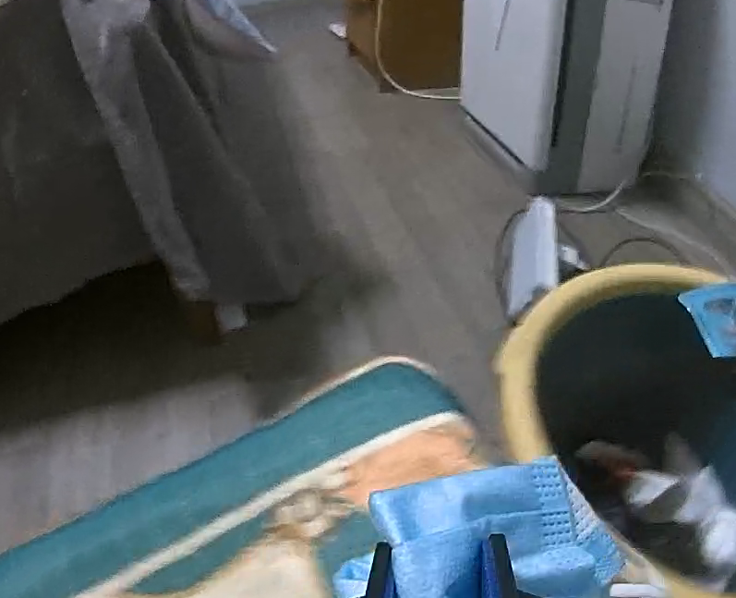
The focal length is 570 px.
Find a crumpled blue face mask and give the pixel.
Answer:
[480,538]

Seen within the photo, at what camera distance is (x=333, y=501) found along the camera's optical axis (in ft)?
0.862

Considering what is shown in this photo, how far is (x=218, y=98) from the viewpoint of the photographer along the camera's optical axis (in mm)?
613

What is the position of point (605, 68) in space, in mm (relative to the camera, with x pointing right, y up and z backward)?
(372, 401, -838)

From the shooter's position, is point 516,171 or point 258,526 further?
point 516,171

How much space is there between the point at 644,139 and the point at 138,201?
2.814ft

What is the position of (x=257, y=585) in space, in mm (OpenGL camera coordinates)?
(-55, -128, -235)

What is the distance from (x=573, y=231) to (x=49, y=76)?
0.775 meters

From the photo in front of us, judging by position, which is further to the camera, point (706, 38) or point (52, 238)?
point (706, 38)

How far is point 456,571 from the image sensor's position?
0.106 m

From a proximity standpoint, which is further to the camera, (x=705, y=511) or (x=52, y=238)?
(x=52, y=238)

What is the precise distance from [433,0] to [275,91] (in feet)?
1.661

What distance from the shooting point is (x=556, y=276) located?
687mm

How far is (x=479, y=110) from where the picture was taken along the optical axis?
1.131m

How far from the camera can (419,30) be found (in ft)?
4.462

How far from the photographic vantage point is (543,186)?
96.8 cm

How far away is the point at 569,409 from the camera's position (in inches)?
14.96

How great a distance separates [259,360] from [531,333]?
448mm
